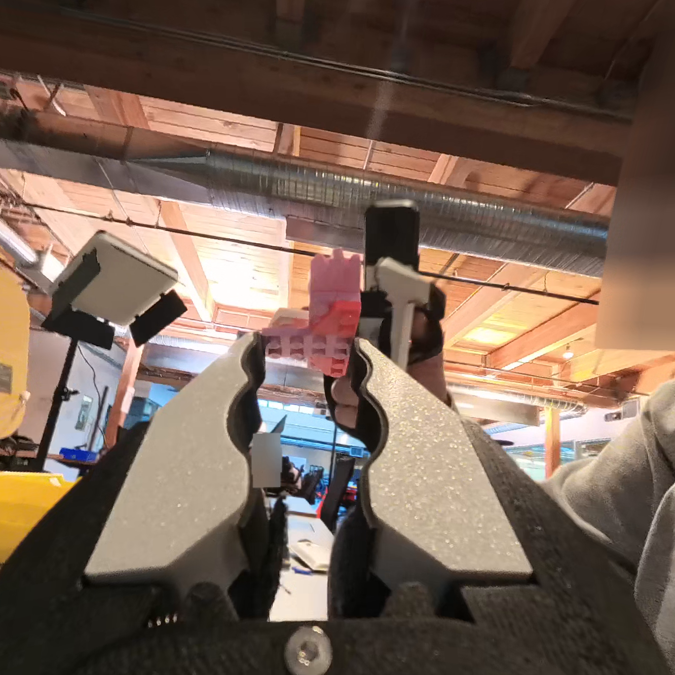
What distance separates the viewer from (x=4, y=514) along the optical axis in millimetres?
446

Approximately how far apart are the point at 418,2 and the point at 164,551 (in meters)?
3.061

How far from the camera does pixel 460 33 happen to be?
2576mm

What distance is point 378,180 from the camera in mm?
2711

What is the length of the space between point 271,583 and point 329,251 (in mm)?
4470

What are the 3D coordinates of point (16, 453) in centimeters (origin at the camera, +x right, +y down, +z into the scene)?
(-194.9, 71.1, 221.0)

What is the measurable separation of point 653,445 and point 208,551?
41.7 cm

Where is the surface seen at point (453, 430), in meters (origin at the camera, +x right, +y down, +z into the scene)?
(0.027, 0.022, 0.092)

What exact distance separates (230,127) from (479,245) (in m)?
2.162

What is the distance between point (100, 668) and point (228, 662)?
1.5 cm

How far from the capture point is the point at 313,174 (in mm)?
2676

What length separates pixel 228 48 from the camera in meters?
2.406

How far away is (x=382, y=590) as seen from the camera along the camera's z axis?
100 millimetres

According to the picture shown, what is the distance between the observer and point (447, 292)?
17.014ft

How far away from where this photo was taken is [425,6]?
246.9cm

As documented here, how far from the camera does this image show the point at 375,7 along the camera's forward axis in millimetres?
2500

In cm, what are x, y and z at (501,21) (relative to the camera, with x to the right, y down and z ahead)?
(89.1, -172.4, 250.5)
